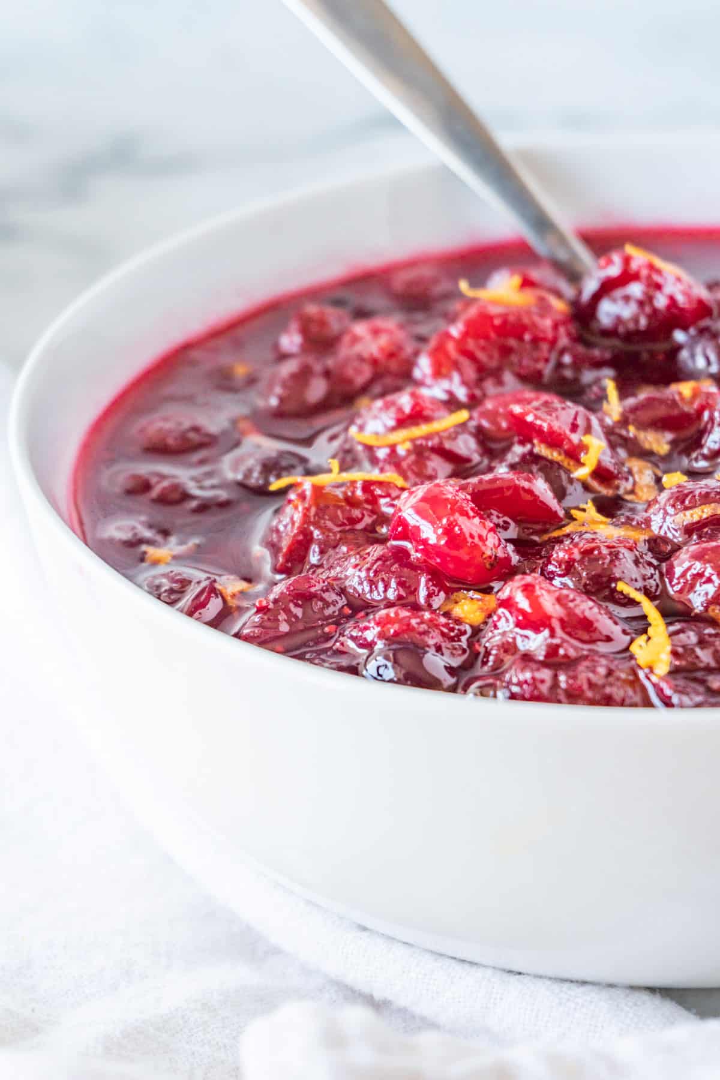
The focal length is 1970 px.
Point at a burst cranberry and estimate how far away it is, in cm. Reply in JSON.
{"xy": [566, 683], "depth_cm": 20.1}
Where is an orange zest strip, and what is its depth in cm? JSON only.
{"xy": [337, 479], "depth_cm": 23.8}
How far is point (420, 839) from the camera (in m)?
0.201
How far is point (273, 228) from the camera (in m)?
0.315
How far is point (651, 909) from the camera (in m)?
0.201
